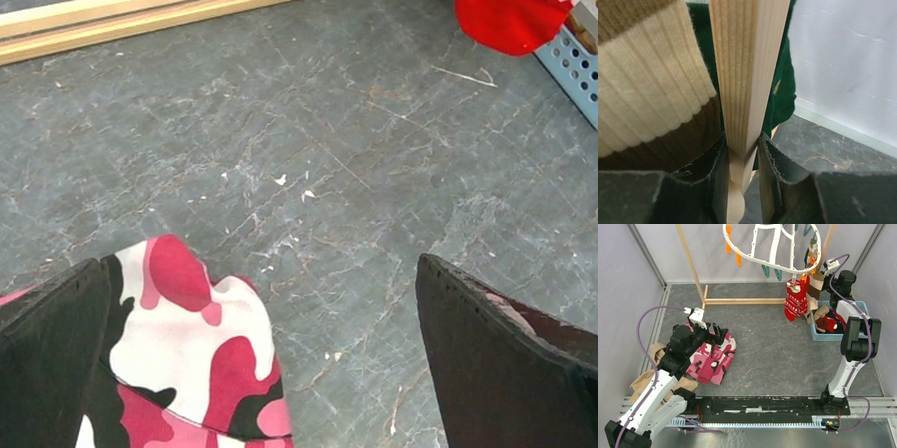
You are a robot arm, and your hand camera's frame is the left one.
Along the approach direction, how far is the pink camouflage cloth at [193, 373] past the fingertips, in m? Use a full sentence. Looking down the gripper's axis, the fingertips are behind the pink camouflage cloth at [193, 373] by 0.044m.
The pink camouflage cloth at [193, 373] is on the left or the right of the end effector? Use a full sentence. From the hand's current position, the pink camouflage cloth at [193, 373] is to the left.
